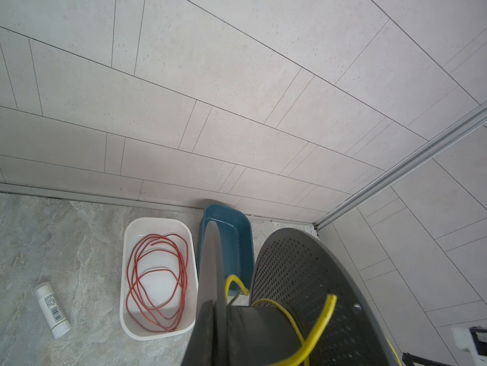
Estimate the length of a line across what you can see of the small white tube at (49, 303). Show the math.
Real size ≈ 9.7 cm
Opposite edges: (40, 284), (63, 334)
Size in the image = √((63 - 40)² + (334 - 284)²) = 55 px
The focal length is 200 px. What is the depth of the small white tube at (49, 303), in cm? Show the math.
Distance from the camera = focal length · real size / size in the image = 200 · 9.7 / 55 = 35.3 cm
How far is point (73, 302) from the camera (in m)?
0.410
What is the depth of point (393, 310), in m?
0.682
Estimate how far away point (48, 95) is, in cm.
37.0
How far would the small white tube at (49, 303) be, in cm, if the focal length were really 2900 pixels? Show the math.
Distance from the camera = focal length · real size / size in the image = 2900 · 9.7 / 55 = 511.5 cm
